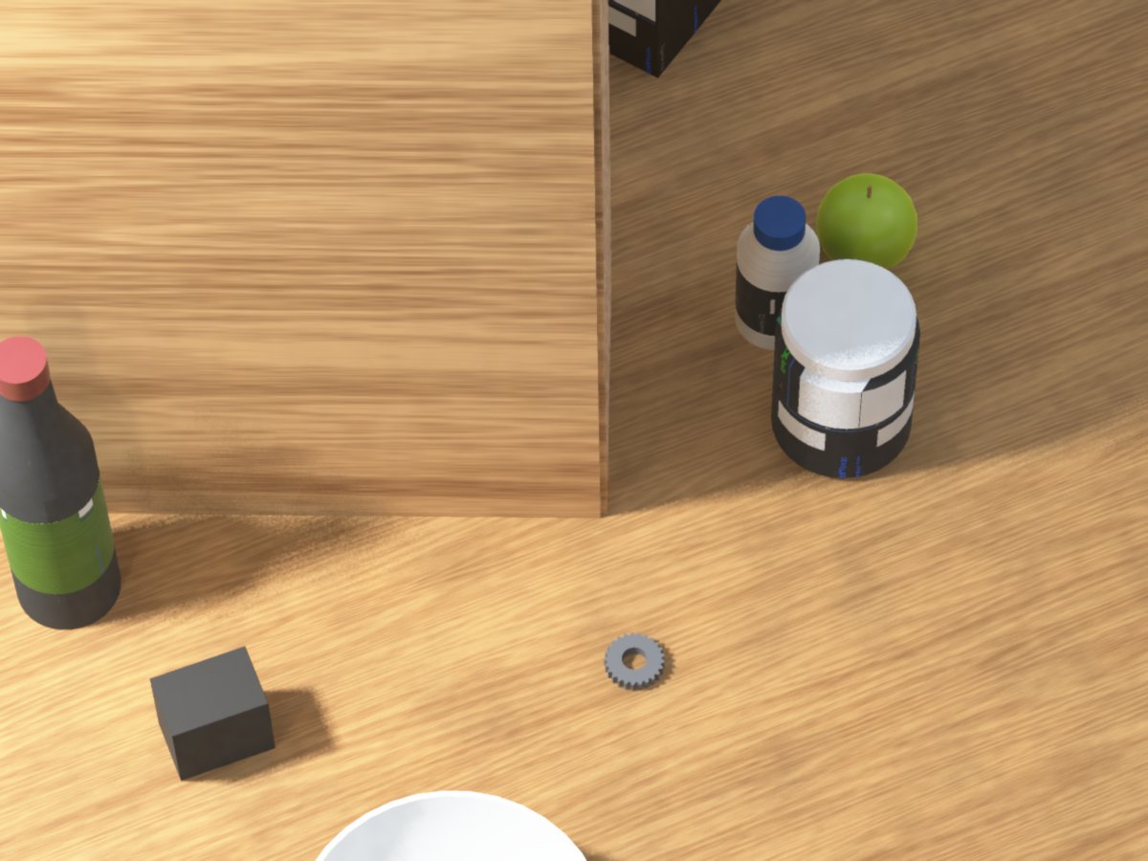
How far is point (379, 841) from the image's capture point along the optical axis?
88.66 inches

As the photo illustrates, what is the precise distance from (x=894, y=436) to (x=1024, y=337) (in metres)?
0.126

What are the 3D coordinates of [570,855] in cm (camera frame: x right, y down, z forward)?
(-0.2, 22.8, 223.1)

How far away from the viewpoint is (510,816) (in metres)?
2.247

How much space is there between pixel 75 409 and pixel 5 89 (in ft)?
0.956

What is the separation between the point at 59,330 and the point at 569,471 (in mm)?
306

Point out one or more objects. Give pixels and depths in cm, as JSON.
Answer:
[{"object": "jar", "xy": [845, 368], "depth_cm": 231.9}, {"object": "bottle", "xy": [771, 265], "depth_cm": 240.0}]

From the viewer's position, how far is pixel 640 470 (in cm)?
242.0

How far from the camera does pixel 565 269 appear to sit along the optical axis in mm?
2194

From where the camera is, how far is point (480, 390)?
7.522 feet

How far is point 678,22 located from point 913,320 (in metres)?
0.318

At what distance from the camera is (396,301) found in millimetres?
2222

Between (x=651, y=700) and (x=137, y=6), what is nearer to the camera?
(x=137, y=6)

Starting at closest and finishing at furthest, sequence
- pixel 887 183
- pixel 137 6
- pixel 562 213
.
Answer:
pixel 137 6 → pixel 562 213 → pixel 887 183

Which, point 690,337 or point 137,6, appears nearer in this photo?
point 137,6

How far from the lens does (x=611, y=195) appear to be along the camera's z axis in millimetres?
2527

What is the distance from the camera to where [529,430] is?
2.326m

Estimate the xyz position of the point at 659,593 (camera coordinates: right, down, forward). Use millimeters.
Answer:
(49, 93, 2375)
